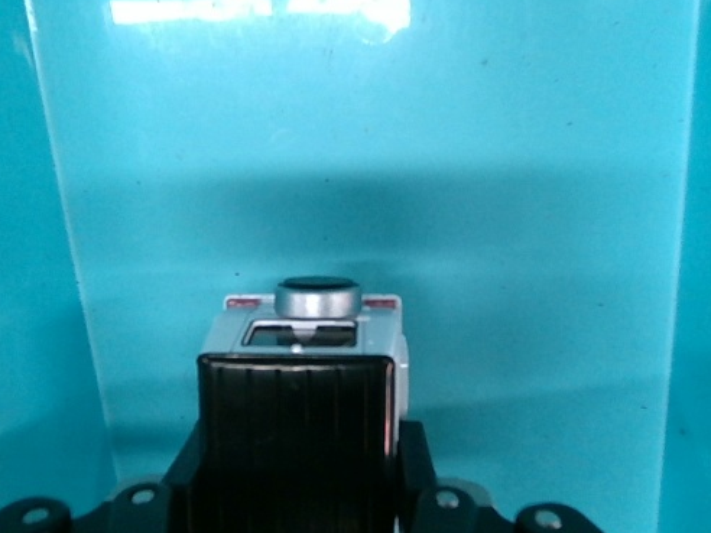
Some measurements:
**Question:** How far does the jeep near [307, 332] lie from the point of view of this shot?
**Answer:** Seen from the camera, the jeep near [307, 332] lies at a depth of 5.3 inches.

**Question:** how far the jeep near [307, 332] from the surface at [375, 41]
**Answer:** The direct distance between the jeep near [307, 332] and the surface at [375, 41] works out to 4.0 inches.

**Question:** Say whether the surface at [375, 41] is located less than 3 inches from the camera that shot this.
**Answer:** no

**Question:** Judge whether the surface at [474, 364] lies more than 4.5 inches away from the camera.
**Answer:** yes

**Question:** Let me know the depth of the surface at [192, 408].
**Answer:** The camera sees the surface at [192, 408] at a depth of 8.3 inches.

